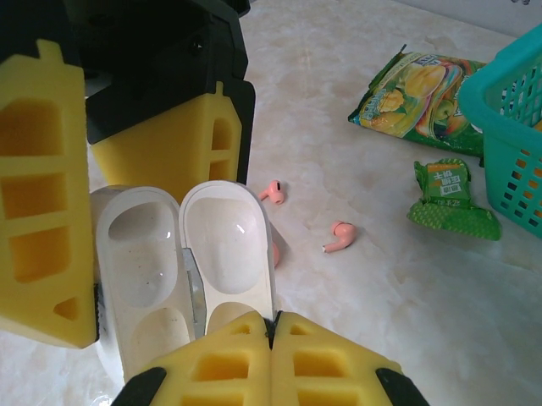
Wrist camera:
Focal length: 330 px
Query: What depth does the camera see the pink earbuds near (x=342, y=237) at? No need to be exact.
Result: 272 mm
Query: Depth of the small green snack packet near (x=449, y=199) from the viewer? No need to be exact.
Result: 261 mm
Query: Can you see whether the spot at (x=149, y=208) or the large green snack packet near (x=421, y=80) is farther from the camera?
Result: the large green snack packet near (x=421, y=80)
Query: Depth estimate for the spot at (x=201, y=95), please. No need to be exact.
Result: 93 mm
Query: Judging by depth only, is the spot at (x=17, y=212) nearer to the viewer than the spot at (x=447, y=84)? (Y/N)
Result: Y
Query: Report the depth difference of the spot at (x=280, y=186) with respect to the spot at (x=271, y=323). No need to be exact.
Result: 248 mm
Query: Guess how far the spot at (x=476, y=128) is from the lens. No need to be exact.
Result: 296 mm
